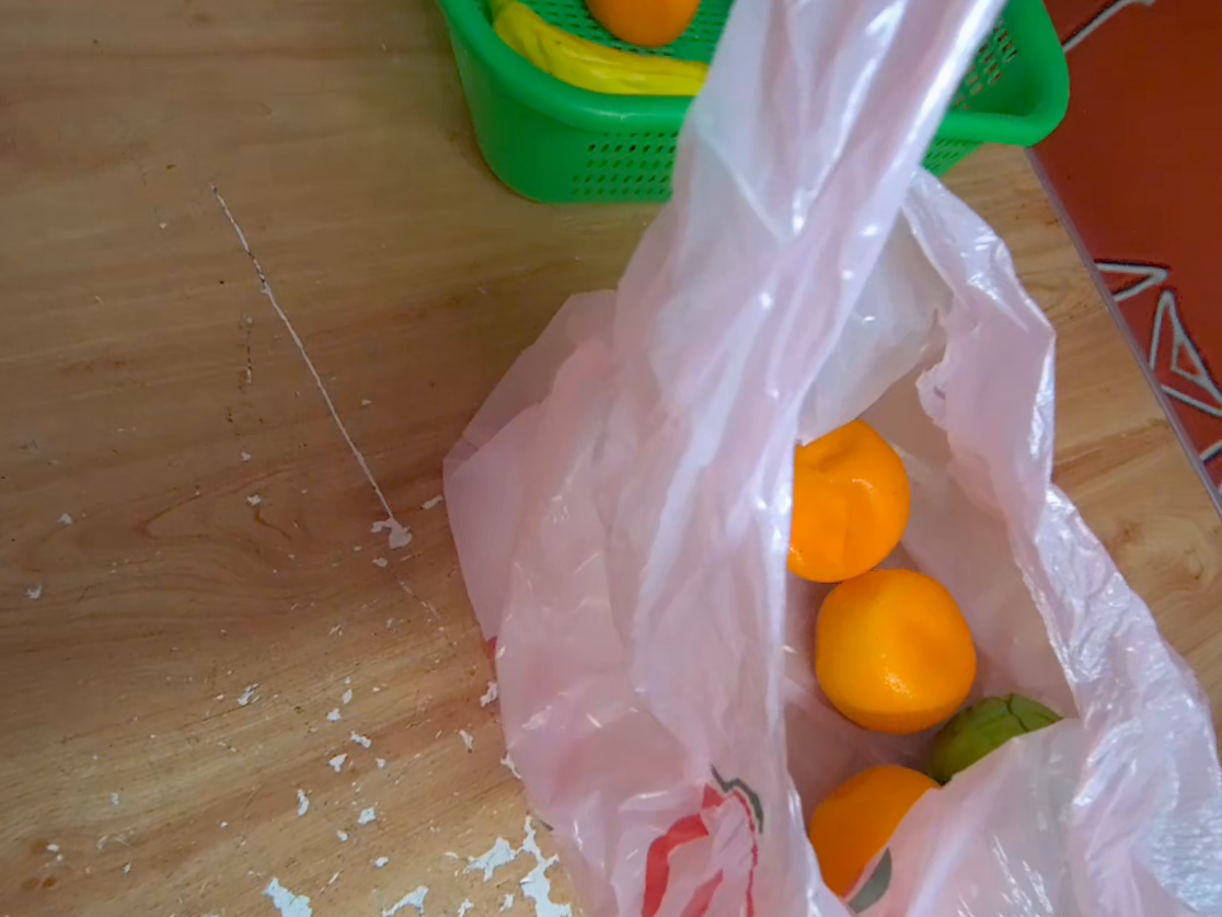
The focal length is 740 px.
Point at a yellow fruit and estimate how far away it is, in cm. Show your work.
Position in the image: (895, 634)
Edges: (816, 651), (975, 651)
Size in the image = 975 - 816 = 159 px
Real size ≈ 7.5 cm
Depth = focal length × real size / size in the image = 740 × 7.5 / 159 = 34.9 cm
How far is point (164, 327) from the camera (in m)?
0.31
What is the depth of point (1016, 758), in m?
0.29
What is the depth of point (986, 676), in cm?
37.5
